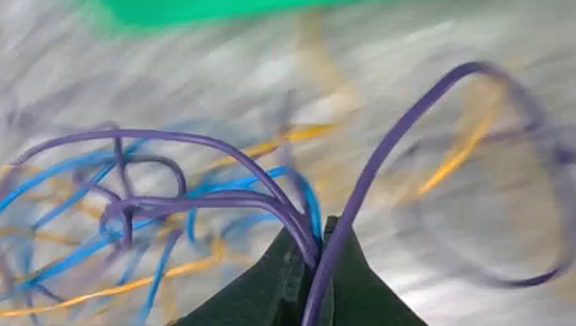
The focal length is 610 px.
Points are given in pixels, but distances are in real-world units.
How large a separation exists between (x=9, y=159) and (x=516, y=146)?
0.197 m

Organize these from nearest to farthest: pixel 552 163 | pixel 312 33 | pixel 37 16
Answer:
pixel 552 163
pixel 312 33
pixel 37 16

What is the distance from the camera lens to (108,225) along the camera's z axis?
24.1 cm

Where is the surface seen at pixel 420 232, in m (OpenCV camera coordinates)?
(0.042, 0.022, 0.190)

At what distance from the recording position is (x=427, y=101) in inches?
7.19

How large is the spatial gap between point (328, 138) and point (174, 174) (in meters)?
0.061

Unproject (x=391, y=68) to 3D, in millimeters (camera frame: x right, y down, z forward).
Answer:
(32, -29, 185)

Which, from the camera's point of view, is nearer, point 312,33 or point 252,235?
point 312,33

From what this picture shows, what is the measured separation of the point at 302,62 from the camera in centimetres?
19.7

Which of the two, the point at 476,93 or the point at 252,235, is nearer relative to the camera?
the point at 476,93

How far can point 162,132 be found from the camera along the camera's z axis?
0.224m

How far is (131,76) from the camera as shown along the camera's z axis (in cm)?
22.5

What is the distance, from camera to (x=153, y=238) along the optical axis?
233 millimetres

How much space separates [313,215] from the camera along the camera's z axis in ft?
0.665

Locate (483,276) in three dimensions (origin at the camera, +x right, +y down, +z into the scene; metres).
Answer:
(0.061, 0.035, 0.185)

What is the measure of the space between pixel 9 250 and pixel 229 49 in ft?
0.441

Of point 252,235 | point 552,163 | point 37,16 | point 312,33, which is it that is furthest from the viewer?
point 37,16

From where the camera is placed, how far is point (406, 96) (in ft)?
0.607

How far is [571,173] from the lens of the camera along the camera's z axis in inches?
6.65

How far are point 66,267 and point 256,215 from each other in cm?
9.0

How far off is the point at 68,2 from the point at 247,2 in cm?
9.7

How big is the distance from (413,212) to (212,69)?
0.083 metres

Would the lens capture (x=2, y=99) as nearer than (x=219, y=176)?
No
